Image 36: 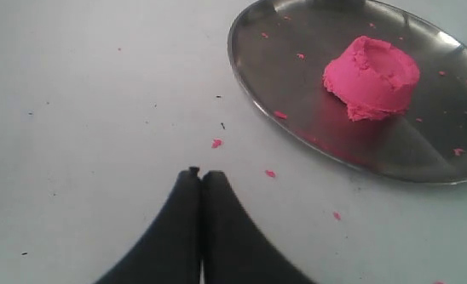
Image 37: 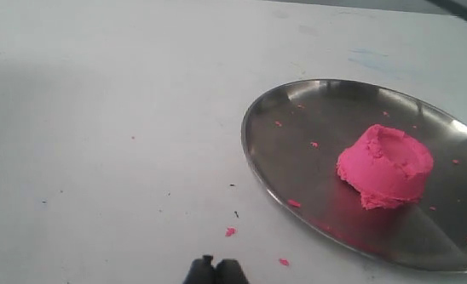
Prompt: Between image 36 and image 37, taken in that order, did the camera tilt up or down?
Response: up

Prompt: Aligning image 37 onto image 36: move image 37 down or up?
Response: up

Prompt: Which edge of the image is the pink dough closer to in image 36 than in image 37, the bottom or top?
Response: top

